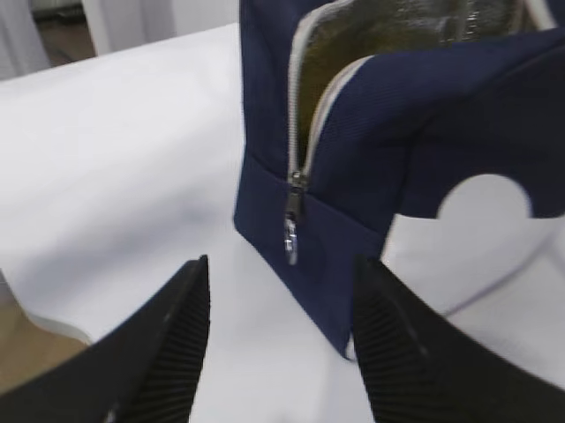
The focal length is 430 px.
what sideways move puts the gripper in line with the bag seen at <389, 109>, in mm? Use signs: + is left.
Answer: -44
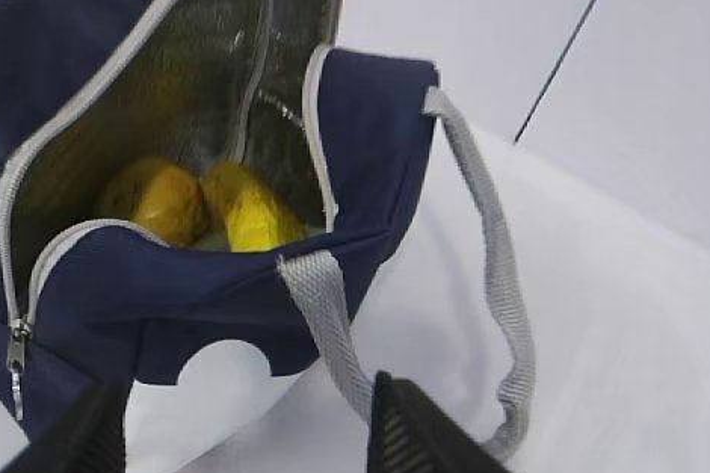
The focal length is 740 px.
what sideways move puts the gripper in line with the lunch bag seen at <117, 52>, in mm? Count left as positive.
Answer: 51
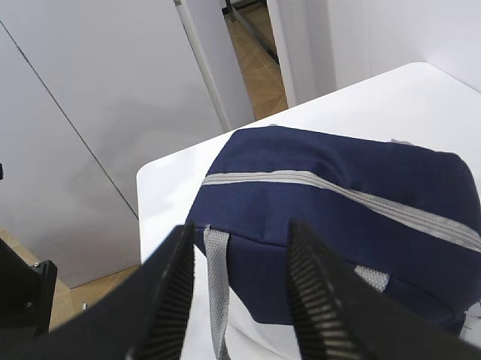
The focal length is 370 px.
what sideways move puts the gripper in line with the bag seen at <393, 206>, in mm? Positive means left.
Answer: -110
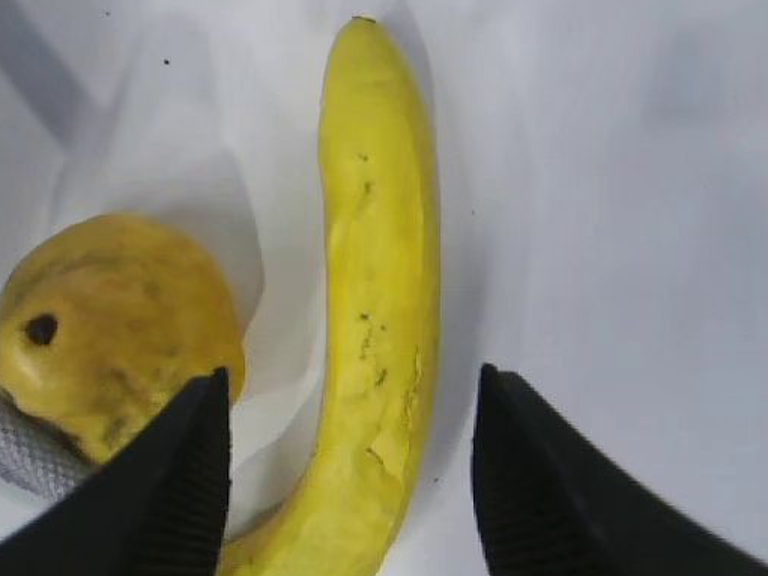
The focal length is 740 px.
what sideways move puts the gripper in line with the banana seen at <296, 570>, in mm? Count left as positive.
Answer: 14
